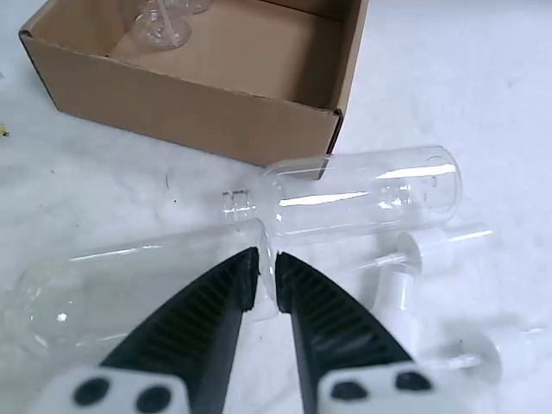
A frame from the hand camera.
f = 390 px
> From the viewpoint of this shot, is the point at <200, 149> under 0.47 m away? (Y/N)
Y
> Tell me if the point at <477, 371> is nearer to the camera than 0.4 m. (Y/N)
Y
> What depth would a depth sensor at the camera report for the point at <508, 172> in m?
About 0.240 m.
> Depth estimate for the point at <238, 215>, please. Give it in m.
It's 0.175 m away.
> Is the camera more than 0.1 m away from the point at <133, 82>? (Y/N)
Y
